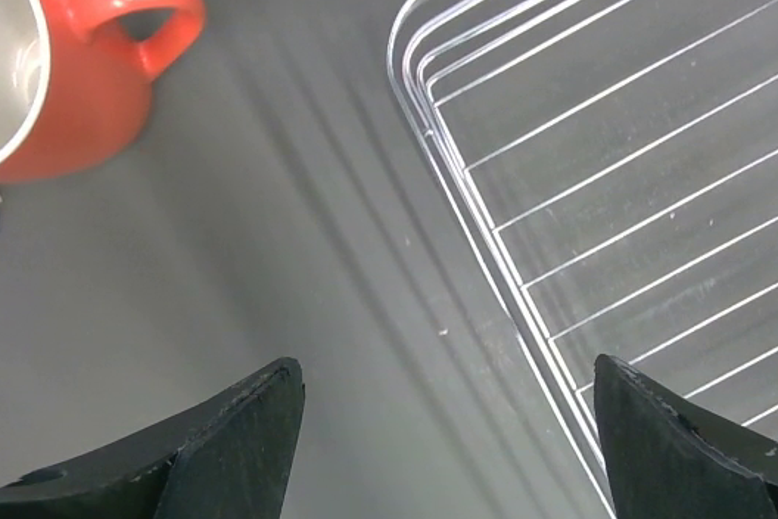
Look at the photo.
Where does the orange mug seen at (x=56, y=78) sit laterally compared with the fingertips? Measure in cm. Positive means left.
+11.5
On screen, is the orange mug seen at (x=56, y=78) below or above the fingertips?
above
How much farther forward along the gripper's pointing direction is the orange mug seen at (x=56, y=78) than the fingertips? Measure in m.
0.074
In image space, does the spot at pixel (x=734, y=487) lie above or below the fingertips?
below
